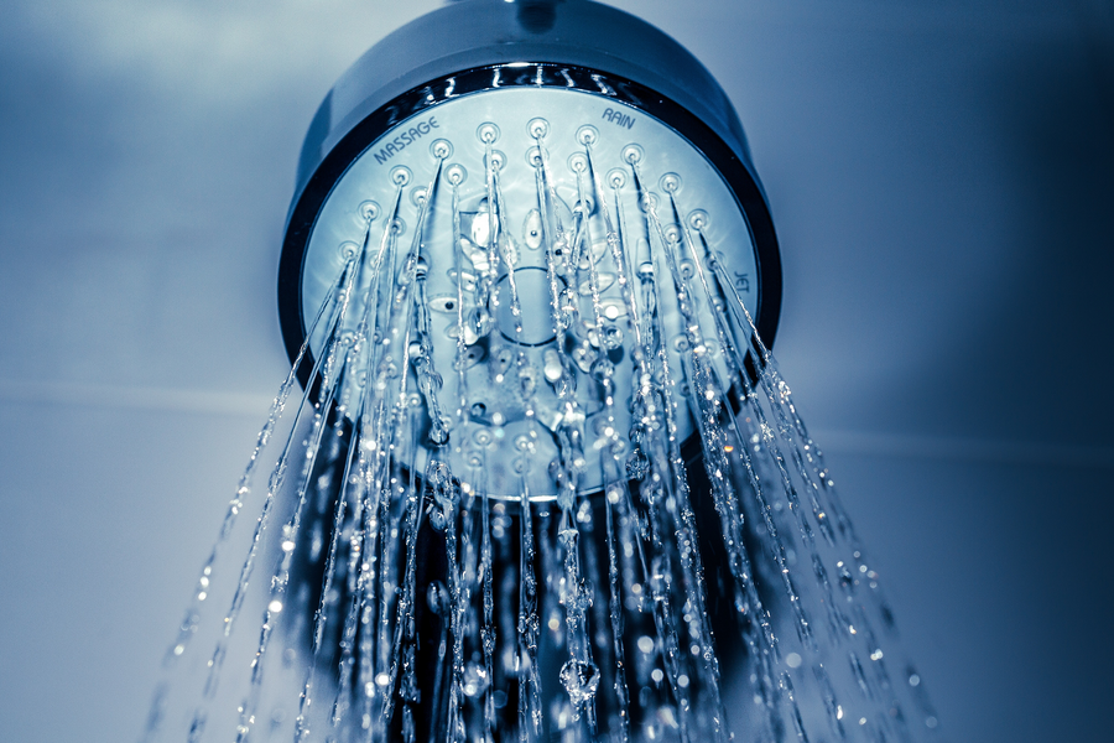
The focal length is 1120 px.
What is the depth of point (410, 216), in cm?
20.8
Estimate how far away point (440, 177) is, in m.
0.205
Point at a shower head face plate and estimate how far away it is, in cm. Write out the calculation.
Position in the image: (534, 271)
Edge pixels: (303, 256), (760, 286)
Size in the image = √((760 - 303)² + (286 - 256)²) = 458 px
Actual size ≈ 8.7 cm
Depth = focal length · actual size / size in the image = 1120 · 8.7 / 458 = 21.3 cm
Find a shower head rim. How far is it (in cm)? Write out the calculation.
Position in the image: (505, 81)
Edge pixels: (297, 192), (746, 166)
Size in the image = √((746 - 297)² + (192 - 166)²) = 450 px
Actual size ≈ 8.2 cm
Depth = focal length · actual size / size in the image = 1120 · 8.2 / 450 = 20.4 cm
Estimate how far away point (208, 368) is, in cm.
28.3
